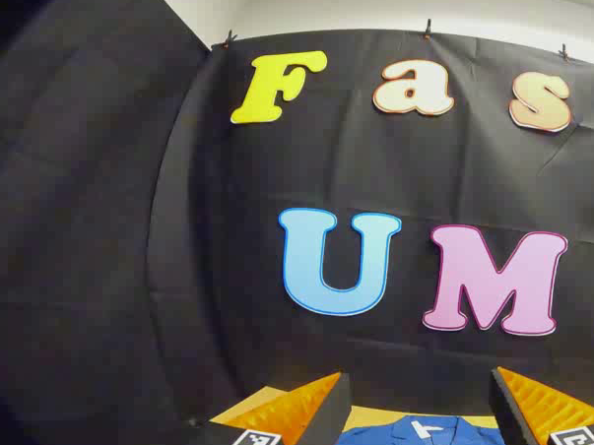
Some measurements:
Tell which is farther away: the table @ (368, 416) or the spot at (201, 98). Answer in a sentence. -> In this photo, of the table @ (368, 416) and the spot at (201, 98), the more distant one is the spot at (201, 98).
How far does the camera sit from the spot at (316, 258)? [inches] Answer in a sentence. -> From where the picture was taken, the spot at (316, 258) is about 33.0 inches away.
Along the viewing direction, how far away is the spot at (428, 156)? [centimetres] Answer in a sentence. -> The spot at (428, 156) is at a depth of 75.5 centimetres.
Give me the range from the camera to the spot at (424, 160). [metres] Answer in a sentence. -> The spot at (424, 160) has a depth from the camera of 0.757 metres.
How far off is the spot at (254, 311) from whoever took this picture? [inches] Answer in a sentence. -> The spot at (254, 311) sits 35.5 inches from the camera.
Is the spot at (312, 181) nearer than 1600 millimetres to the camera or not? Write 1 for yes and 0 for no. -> 1
